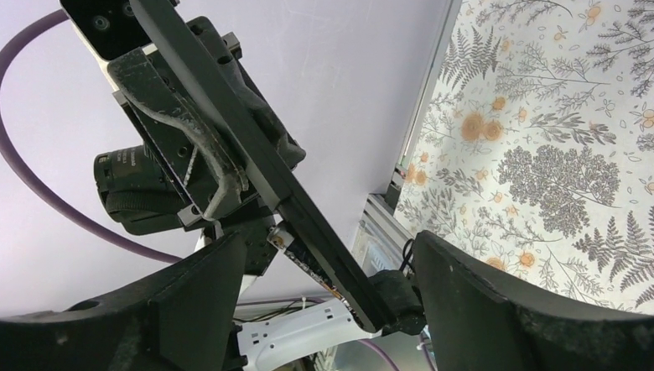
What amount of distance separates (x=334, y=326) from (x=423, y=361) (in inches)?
9.57

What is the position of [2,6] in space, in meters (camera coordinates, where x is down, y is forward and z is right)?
(-0.234, 0.481, -0.424)

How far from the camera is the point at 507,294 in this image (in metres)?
0.08

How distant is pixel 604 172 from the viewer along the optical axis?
0.39m

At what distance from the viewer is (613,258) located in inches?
14.70

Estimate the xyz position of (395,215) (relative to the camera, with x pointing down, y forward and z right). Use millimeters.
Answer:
(61, 736, 139)

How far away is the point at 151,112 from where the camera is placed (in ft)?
0.57

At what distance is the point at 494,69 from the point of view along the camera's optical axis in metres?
0.53

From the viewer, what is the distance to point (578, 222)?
0.41 meters

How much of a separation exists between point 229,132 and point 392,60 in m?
0.65

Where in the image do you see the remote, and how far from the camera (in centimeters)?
(224, 122), 12.4 centimeters

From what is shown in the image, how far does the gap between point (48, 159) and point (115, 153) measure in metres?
0.41

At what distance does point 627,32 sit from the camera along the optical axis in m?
0.38

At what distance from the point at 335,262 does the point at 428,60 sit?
66.9cm

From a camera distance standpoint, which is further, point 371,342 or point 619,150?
point 371,342

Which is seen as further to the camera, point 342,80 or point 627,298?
point 342,80

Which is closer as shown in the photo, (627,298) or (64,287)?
(627,298)

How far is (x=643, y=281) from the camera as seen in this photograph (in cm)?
34.8
